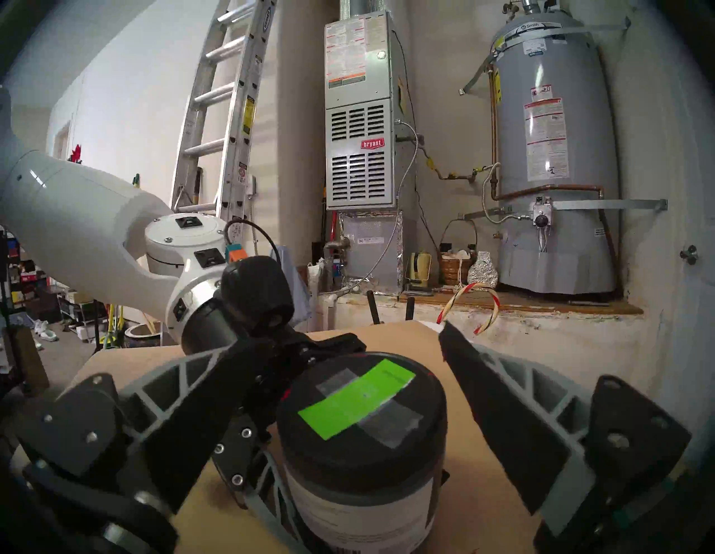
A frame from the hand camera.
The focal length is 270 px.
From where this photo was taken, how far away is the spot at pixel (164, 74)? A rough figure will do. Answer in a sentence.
Relative to the camera, the spot at pixel (164, 74) sits at a depth of 1.7 meters.
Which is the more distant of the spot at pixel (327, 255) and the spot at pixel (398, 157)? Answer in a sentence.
When the spot at pixel (327, 255) and the spot at pixel (398, 157) are compared by camera distance, the farther is the spot at pixel (327, 255).
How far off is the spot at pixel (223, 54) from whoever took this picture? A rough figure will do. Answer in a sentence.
The spot at pixel (223, 54) appears at a camera distance of 1.3 meters.
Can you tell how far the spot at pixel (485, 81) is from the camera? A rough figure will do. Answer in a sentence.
Looking through the camera, the spot at pixel (485, 81) is about 1.6 meters away.
